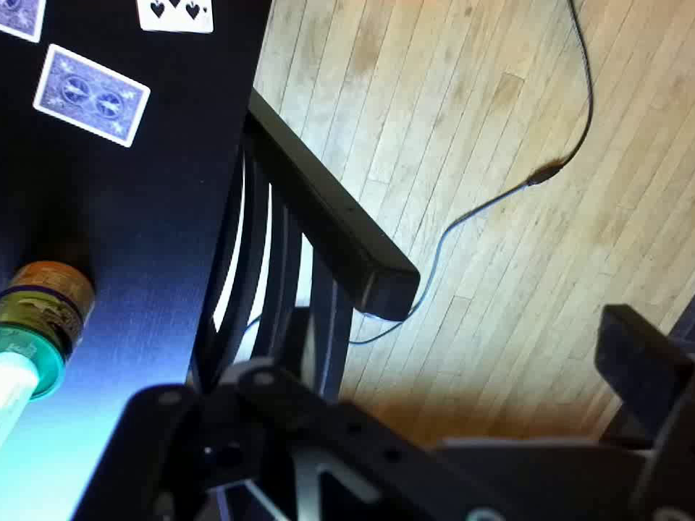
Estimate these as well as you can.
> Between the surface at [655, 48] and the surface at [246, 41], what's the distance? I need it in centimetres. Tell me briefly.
131.9 centimetres
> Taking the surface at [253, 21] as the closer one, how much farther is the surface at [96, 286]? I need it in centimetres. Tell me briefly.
About 9.1 centimetres further away.
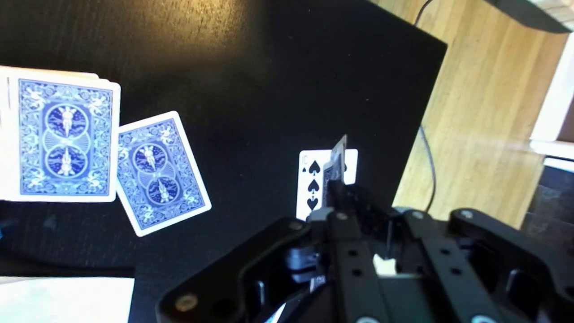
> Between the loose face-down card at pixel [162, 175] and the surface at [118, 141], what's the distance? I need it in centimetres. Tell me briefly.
4.1 centimetres
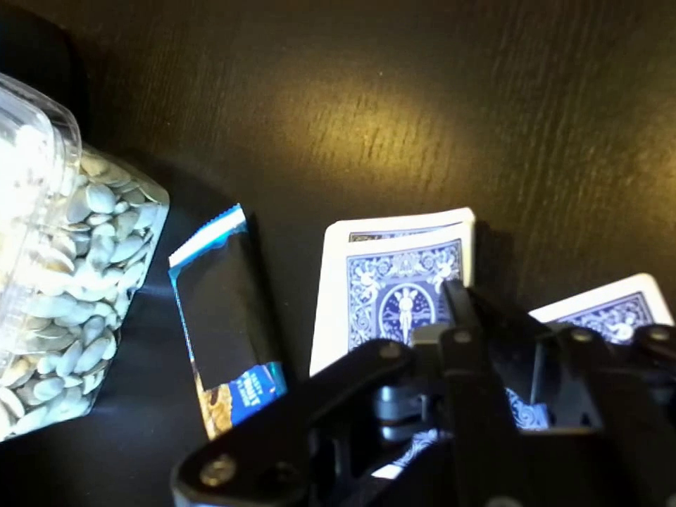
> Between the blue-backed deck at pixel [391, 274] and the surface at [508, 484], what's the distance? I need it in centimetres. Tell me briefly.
12.2 centimetres
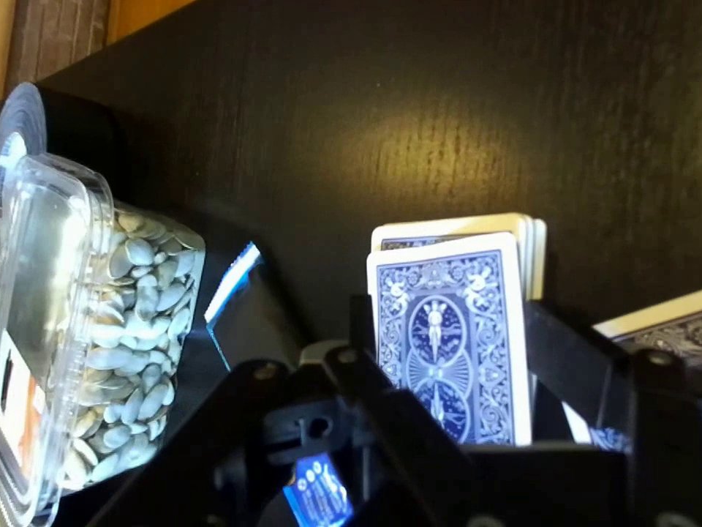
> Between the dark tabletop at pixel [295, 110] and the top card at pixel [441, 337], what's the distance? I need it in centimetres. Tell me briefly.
14.0 centimetres
